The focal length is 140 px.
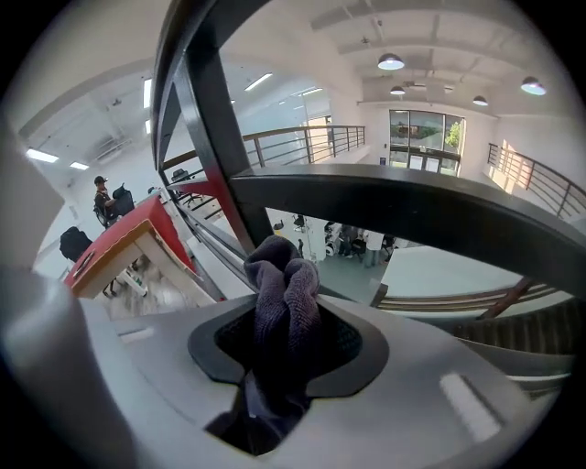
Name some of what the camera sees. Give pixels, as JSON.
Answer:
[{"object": "handrail", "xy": [413, 215]}, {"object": "cloth", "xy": [285, 298]}]

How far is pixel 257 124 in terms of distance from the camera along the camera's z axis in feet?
15.892

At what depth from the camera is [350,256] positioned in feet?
12.801

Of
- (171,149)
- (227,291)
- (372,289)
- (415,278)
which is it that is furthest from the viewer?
(171,149)

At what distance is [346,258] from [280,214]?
2.771 metres

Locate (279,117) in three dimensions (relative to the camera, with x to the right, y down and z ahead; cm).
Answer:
(-41.4, -414.2, 426.6)

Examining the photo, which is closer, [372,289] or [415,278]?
[415,278]

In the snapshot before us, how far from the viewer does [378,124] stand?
14.850 feet

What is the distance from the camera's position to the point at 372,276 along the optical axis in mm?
3263

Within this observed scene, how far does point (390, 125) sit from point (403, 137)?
78.3cm

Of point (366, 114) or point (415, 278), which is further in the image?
point (366, 114)

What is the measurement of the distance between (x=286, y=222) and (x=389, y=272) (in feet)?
16.599

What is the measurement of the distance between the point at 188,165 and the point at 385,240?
7751 mm

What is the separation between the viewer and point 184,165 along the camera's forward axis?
4652mm

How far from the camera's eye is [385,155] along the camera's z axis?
5.151m

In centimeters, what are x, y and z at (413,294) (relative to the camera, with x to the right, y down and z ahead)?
(184.5, 97.3, 156.5)

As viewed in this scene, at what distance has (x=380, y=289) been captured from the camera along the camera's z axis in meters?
1.884

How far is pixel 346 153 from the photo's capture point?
3.820 meters
